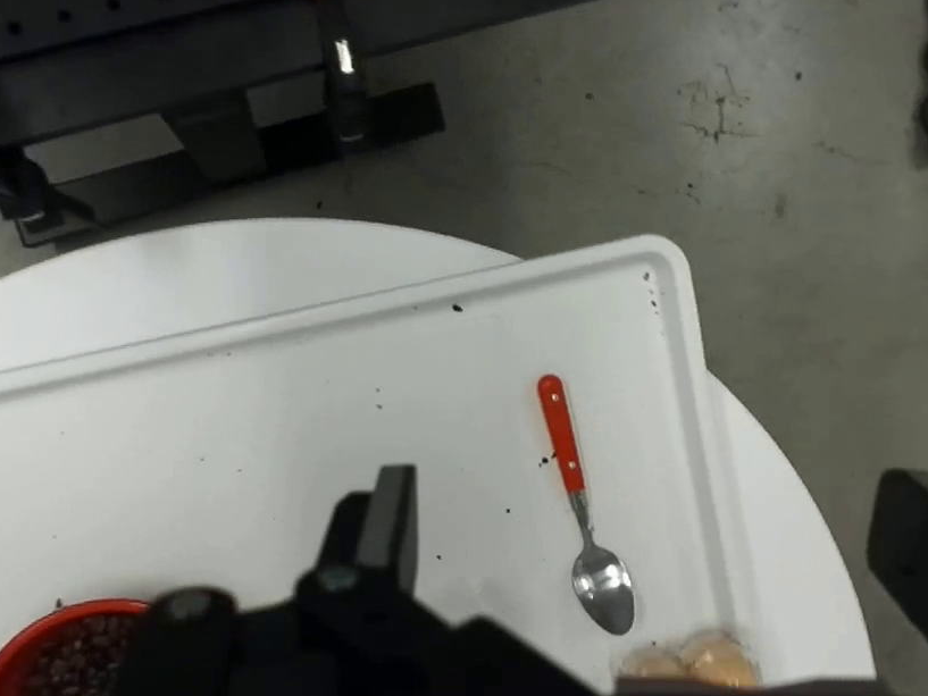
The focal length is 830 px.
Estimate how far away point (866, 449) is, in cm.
161.9
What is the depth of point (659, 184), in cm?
152.8
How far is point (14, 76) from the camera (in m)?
0.461
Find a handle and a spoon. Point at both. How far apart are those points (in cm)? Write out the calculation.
Handle: at (552, 388), depth ≈ 59.2 cm
Spoon: at (598, 572), depth ≈ 60.9 cm
Difference in the image plane ≈ 13.9 cm
Depth difference = 60.9 − 59.2 = 1.7 cm
Total distance = √(difference in the image plane² + depth difference²) = √(13.9² + 1.7²) = 14.0 cm
